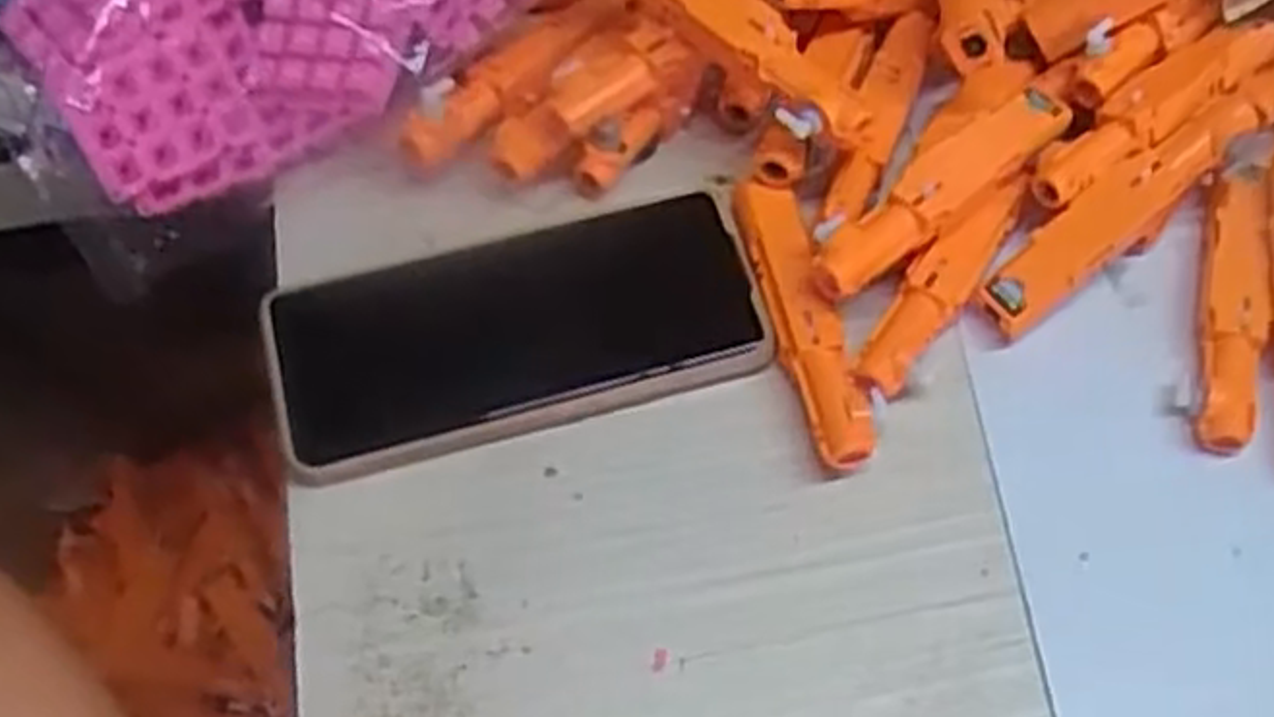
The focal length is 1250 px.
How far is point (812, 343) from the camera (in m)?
0.42
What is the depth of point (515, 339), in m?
0.42
